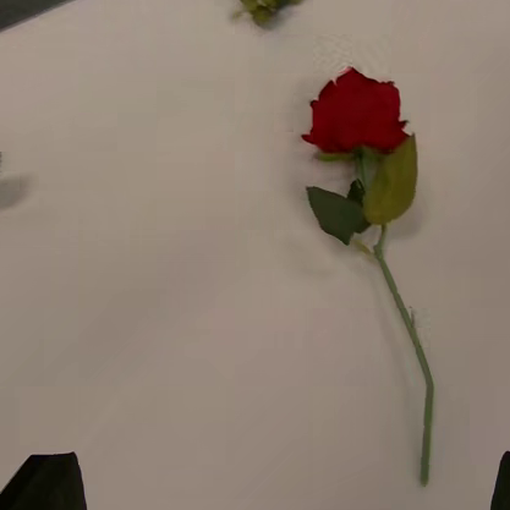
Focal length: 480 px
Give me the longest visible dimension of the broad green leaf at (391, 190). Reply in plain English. Roughly 7.2 centimetres at its longest.
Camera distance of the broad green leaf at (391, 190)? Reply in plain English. Roughly 37.3 centimetres.
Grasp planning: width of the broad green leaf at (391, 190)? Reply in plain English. Probably around 3.2 centimetres.
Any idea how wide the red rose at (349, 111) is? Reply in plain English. Something like 6.9 centimetres.
